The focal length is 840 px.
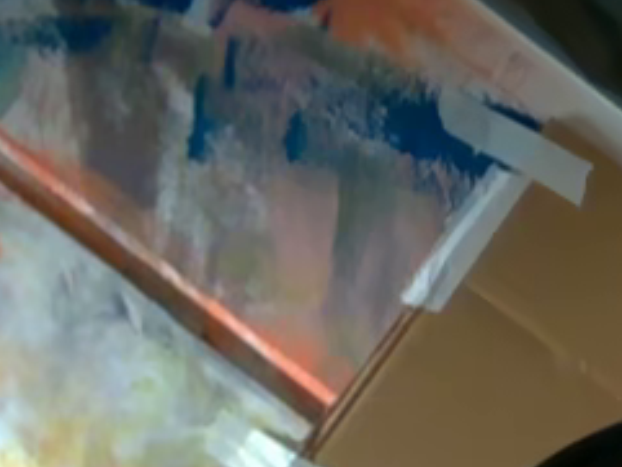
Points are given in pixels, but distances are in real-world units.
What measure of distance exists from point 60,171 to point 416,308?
409 millimetres

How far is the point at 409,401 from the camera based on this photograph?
884 millimetres

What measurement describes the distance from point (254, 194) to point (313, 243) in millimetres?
84

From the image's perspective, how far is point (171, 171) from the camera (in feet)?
3.114

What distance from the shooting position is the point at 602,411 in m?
0.865

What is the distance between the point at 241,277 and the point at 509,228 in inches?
11.70

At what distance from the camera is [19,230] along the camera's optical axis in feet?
3.095

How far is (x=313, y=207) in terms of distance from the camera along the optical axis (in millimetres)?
932

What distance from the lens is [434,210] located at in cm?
92.0

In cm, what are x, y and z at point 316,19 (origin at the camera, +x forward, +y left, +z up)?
(96.9, -1.0, 24.1)

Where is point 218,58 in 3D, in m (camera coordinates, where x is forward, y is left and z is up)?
(0.968, 0.098, 0.193)

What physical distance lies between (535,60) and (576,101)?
67 mm

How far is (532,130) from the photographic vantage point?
3.044 ft

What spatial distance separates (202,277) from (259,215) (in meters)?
0.090

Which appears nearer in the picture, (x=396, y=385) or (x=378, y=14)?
(x=396, y=385)

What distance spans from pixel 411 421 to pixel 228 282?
24.7 centimetres

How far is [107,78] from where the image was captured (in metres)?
0.970

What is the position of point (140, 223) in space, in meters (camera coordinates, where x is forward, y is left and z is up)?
(0.941, 0.178, 0.010)

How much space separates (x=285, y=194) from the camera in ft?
3.074

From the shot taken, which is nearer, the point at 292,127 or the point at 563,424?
the point at 563,424
